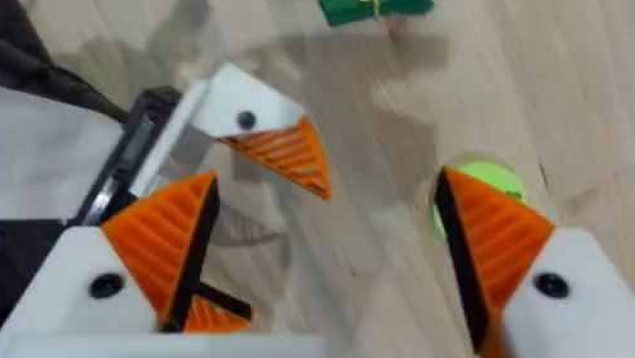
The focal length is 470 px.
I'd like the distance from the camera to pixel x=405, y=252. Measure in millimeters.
The depth is 474 mm.

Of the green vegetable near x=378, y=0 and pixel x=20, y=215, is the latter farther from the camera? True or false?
False

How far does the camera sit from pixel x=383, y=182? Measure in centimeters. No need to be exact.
45 cm or so.

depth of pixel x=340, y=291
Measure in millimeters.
It's 483 mm away.

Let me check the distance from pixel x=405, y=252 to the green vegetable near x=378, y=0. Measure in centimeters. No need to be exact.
Just about 24 cm.

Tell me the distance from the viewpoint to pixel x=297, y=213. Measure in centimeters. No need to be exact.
It's 46 cm away.

